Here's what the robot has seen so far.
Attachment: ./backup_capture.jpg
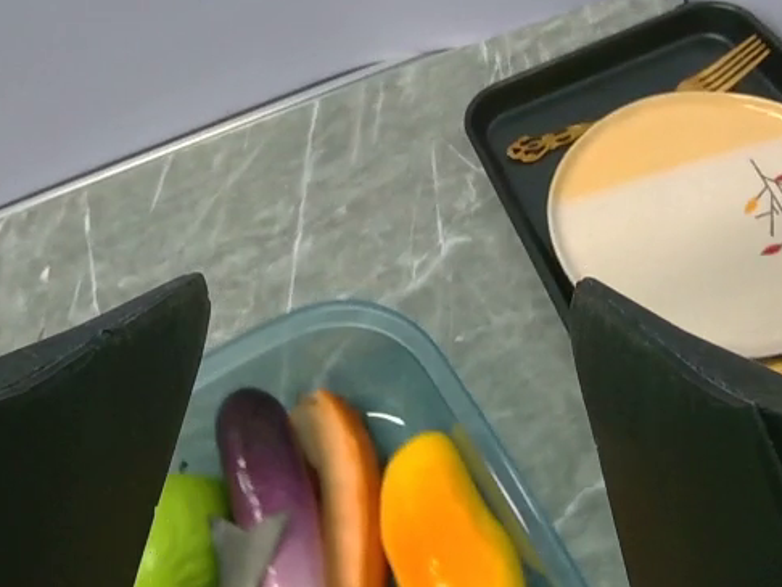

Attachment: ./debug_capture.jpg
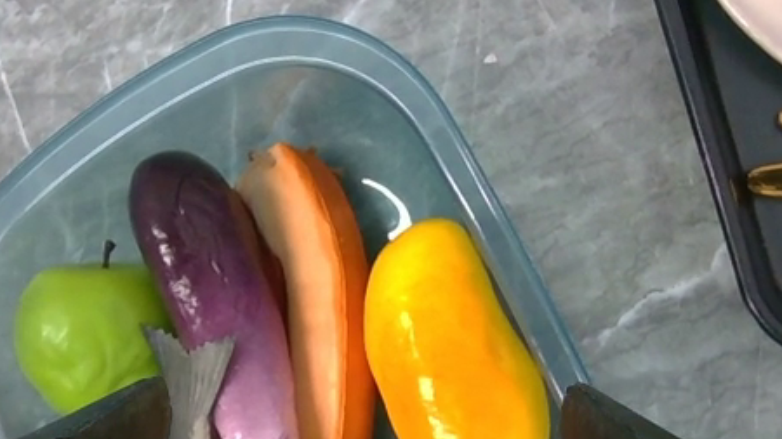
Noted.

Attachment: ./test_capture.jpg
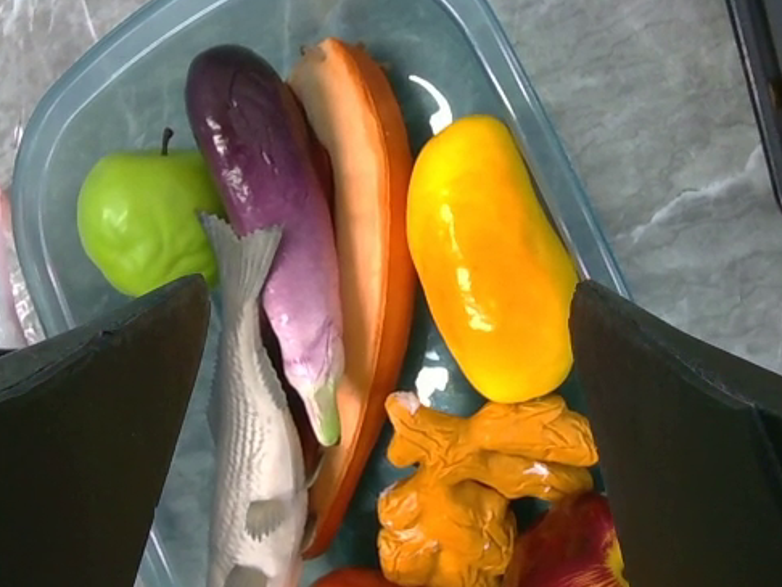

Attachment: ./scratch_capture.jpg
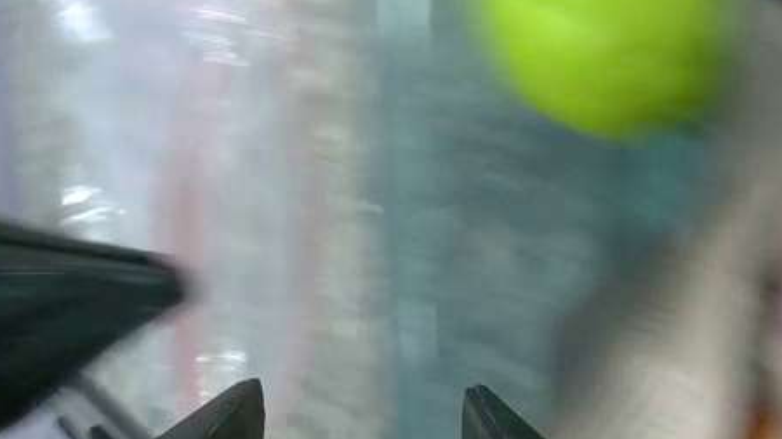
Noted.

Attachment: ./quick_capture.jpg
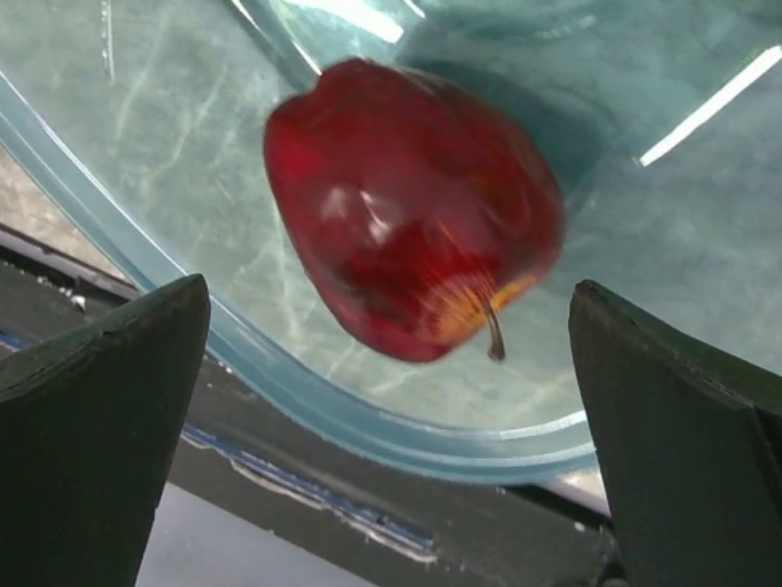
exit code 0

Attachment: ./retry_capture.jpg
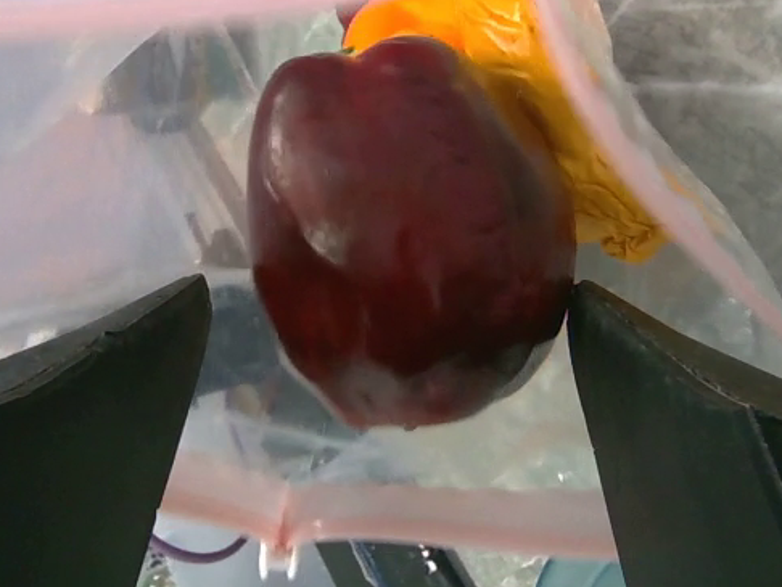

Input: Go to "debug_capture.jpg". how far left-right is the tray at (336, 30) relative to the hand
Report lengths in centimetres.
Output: 1.2 centimeters left
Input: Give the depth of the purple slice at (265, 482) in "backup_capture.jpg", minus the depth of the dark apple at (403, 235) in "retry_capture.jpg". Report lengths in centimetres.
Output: 22.1 centimeters
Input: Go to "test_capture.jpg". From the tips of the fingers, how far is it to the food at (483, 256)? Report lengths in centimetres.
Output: 10.3 centimeters
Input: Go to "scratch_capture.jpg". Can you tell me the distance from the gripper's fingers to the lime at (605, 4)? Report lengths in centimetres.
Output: 10.2 centimeters
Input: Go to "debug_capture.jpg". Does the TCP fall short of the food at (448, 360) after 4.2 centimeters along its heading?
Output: yep
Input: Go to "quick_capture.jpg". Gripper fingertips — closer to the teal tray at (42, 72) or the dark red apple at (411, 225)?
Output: the dark red apple
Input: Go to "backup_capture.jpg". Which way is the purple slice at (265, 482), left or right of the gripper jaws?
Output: left
